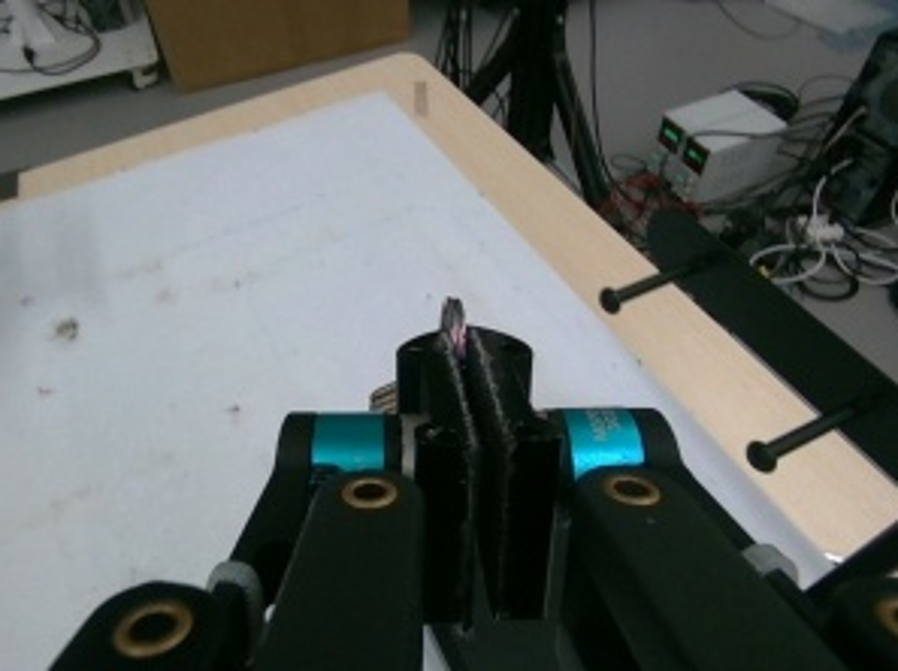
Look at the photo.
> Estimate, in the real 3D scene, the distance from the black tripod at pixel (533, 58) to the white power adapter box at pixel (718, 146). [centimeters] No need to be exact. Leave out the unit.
44
